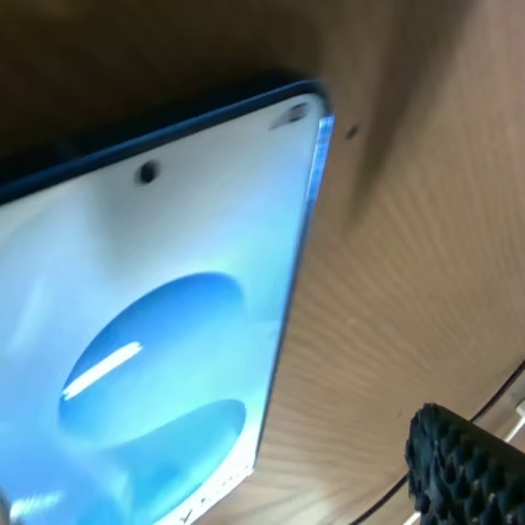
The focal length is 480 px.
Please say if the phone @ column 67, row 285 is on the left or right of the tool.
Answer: left
